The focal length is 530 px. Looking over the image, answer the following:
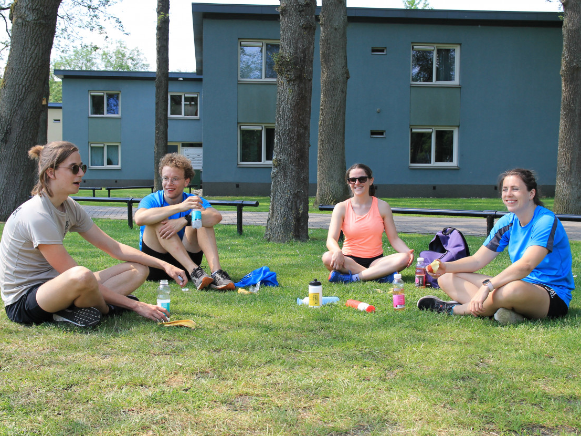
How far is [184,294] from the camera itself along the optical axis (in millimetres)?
5105

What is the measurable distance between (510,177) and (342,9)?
12589 millimetres

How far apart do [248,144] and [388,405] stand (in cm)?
1999

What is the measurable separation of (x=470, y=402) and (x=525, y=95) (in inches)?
872

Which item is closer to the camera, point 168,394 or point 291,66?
point 168,394

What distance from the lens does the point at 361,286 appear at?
18.4 ft

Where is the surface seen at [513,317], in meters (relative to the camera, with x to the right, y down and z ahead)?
(1.69, 0.75, 4.09)

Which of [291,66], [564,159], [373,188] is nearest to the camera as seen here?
[373,188]

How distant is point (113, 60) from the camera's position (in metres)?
73.3

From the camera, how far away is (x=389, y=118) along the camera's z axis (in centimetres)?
2209

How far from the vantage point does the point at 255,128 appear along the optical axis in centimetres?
2198

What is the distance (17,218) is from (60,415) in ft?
5.54

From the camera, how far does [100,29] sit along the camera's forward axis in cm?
2245

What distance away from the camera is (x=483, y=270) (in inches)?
266

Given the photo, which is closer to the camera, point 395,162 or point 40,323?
point 40,323

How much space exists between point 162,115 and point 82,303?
1469cm

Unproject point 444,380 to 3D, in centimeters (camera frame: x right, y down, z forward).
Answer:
(85, 90, 298)

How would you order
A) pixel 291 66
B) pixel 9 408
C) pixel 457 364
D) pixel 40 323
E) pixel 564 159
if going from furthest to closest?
1. pixel 564 159
2. pixel 291 66
3. pixel 40 323
4. pixel 457 364
5. pixel 9 408

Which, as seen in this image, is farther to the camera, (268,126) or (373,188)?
(268,126)

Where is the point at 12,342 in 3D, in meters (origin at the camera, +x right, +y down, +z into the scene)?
(-1.86, 0.83, 3.55)

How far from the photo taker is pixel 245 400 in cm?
270

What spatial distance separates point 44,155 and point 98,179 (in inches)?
1163

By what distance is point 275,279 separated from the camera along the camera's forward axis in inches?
222
